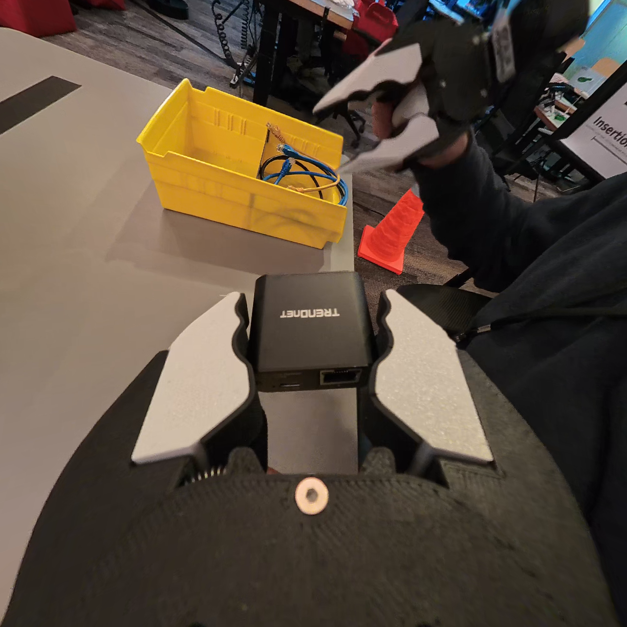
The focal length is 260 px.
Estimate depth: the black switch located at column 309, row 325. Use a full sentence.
The black switch located at column 309, row 325 has a depth from the camera of 10.8 centimeters.
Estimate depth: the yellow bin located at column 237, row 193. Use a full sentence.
The yellow bin located at column 237, row 193 has a depth from the camera of 37.4 centimeters.
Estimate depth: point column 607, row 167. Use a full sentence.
Point column 607, row 167 has a depth from the camera of 46.2 centimeters.
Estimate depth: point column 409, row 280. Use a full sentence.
Point column 409, row 280 has a depth from the camera of 163.9 centimeters.
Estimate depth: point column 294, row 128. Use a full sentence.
Point column 294, row 128 has a depth from the camera of 48.2 centimeters.
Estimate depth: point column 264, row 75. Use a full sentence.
Point column 264, row 75 has a depth from the camera of 143.5 centimeters.
